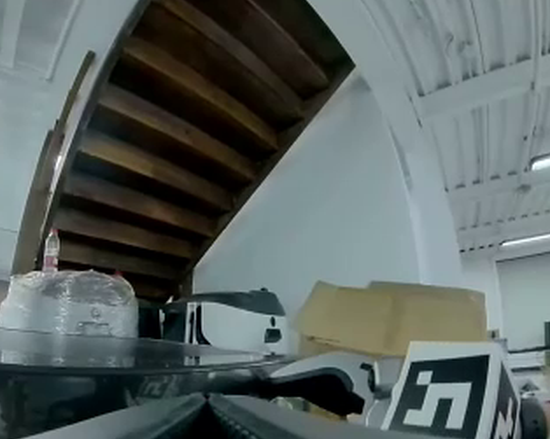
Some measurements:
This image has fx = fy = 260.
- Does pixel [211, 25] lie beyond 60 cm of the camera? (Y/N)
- Y.
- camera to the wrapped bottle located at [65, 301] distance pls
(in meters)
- Looks like 0.725 m.
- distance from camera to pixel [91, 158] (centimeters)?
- 121.7 cm, roughly.
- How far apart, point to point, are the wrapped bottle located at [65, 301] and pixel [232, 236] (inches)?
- It comes to 55.5 in.
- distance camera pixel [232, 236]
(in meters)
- It's 2.064 m away.
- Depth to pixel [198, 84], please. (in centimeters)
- 134.6 cm from the camera.
